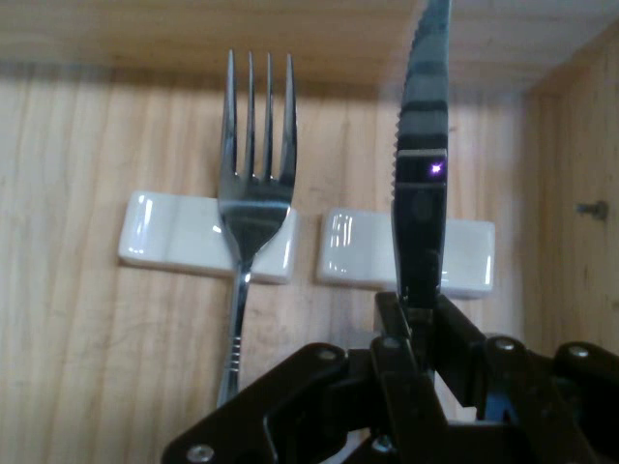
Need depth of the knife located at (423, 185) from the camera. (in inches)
That's 6.5in.

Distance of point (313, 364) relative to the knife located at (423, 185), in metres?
My estimate is 0.062m.

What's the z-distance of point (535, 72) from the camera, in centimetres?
It's 26.1cm away.

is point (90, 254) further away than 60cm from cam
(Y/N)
N.

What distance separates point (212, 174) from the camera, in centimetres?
27.3cm.

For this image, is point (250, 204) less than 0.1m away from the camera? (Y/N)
N.

